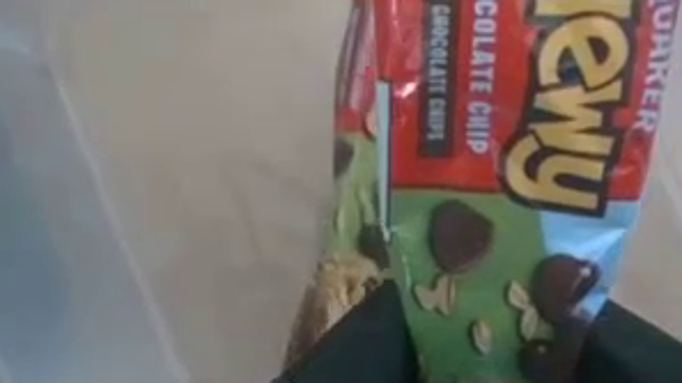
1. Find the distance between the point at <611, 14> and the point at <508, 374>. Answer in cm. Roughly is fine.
Around 4 centimetres
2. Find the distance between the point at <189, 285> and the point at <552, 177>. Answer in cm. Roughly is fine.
Around 11 centimetres
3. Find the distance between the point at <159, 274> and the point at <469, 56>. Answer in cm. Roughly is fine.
Around 11 centimetres
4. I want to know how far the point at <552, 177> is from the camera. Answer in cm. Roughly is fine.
Around 8 centimetres
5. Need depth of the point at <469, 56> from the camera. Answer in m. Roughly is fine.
Around 0.08 metres
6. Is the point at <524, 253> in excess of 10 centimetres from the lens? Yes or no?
No
